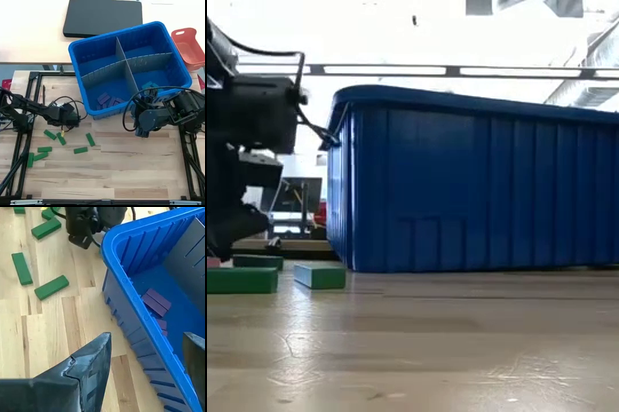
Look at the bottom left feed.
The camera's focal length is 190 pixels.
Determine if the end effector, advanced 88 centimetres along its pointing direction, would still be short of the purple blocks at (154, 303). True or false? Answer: false
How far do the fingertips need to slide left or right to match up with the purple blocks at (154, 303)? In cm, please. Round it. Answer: right: 6 centimetres
